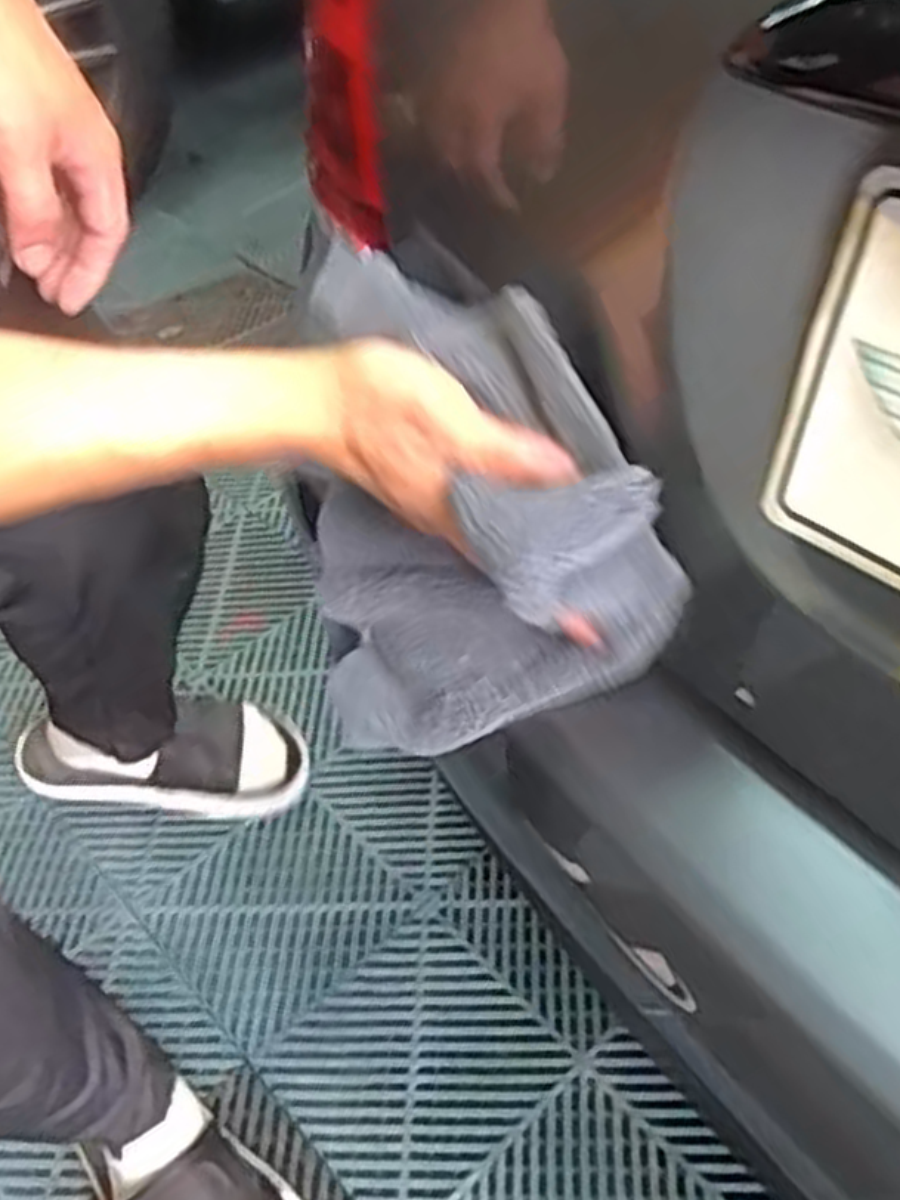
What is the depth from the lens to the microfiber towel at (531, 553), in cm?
51.6
